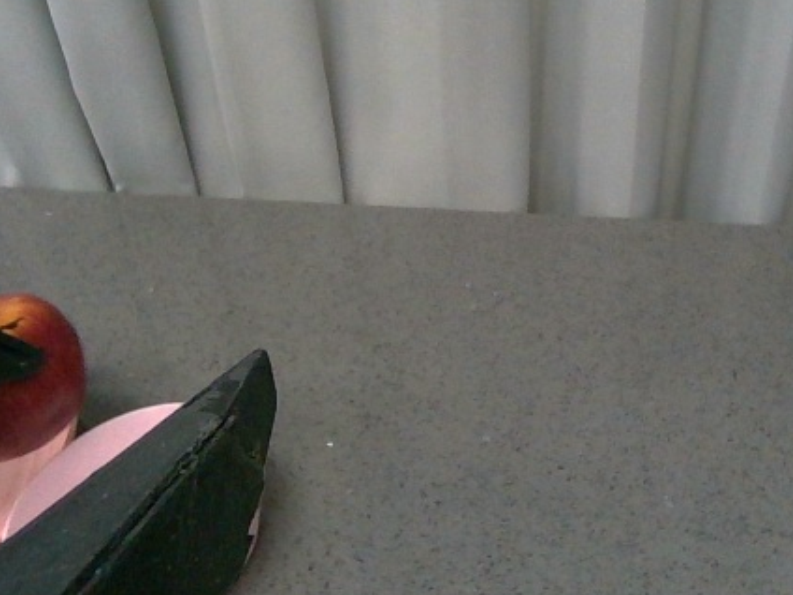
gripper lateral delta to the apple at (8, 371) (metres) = 0.227 to the left
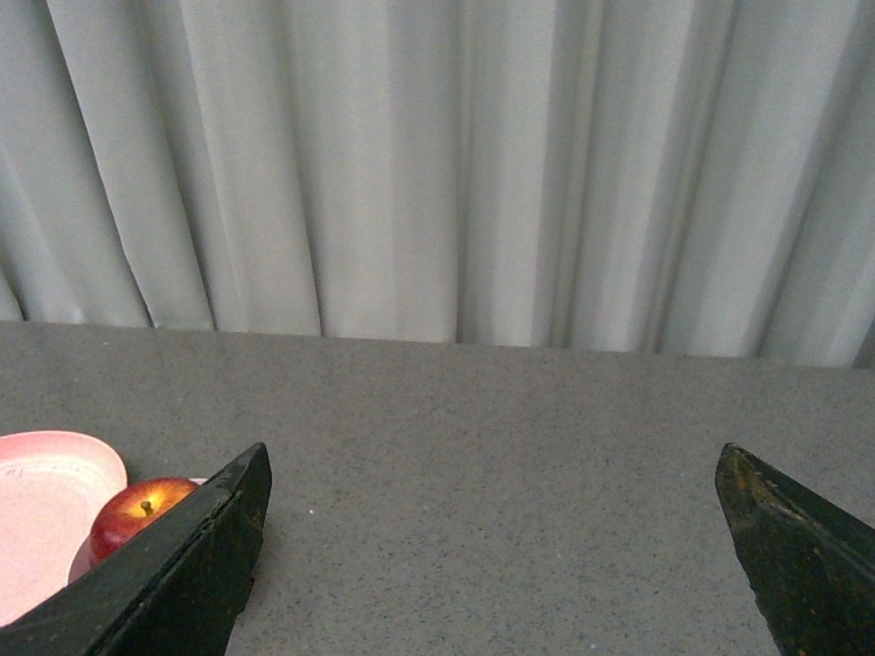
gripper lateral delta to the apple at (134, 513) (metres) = 0.202 to the left
